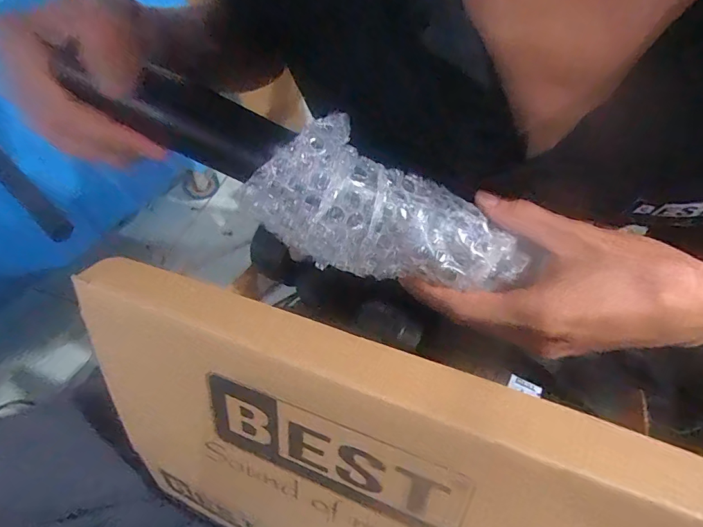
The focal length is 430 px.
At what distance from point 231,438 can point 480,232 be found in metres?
0.168

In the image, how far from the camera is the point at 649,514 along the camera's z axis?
0.445 feet

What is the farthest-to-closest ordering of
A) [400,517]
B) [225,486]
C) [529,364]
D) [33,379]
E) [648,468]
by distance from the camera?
1. [33,379]
2. [529,364]
3. [225,486]
4. [400,517]
5. [648,468]

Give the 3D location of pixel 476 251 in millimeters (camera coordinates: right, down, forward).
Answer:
(68, -6, 233)

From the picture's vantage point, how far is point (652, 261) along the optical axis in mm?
216

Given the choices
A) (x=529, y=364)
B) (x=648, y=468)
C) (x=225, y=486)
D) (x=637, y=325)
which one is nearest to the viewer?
(x=648, y=468)

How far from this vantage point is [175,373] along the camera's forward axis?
0.202 m

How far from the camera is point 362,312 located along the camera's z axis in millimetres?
398

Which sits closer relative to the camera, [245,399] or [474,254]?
[245,399]

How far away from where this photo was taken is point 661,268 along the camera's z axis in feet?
0.701

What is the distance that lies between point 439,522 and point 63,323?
829 mm

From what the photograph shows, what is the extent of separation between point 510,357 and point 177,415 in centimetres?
27.1

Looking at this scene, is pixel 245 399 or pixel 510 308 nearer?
pixel 245 399

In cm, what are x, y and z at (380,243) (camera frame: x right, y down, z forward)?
(1.5, -1.1, 23.4)

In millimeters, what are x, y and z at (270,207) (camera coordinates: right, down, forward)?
(-41, -29, 220)

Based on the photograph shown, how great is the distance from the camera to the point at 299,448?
0.196m

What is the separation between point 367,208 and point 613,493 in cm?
15.4

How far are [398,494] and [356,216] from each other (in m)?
0.131

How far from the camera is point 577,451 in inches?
5.52

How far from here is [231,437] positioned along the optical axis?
0.701 feet

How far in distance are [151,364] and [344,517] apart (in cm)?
11.8

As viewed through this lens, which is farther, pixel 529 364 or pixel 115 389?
pixel 529 364

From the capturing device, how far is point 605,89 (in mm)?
191
